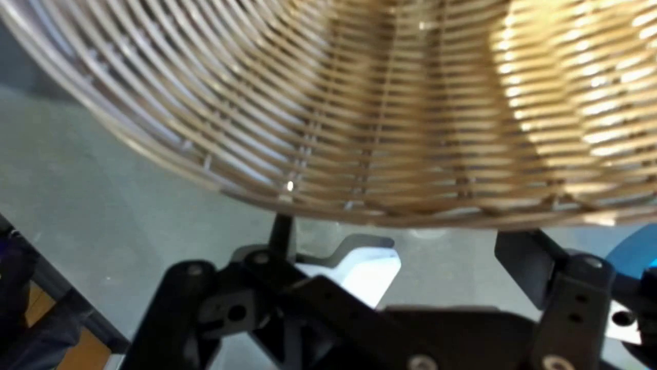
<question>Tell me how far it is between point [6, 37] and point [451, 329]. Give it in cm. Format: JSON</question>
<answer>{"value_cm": 18.4}</answer>
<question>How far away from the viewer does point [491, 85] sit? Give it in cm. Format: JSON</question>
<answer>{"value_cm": 12.6}</answer>
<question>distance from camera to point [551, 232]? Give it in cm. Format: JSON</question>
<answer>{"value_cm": 19.1}</answer>
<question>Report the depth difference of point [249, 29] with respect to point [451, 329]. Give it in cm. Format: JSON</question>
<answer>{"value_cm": 3.3}</answer>
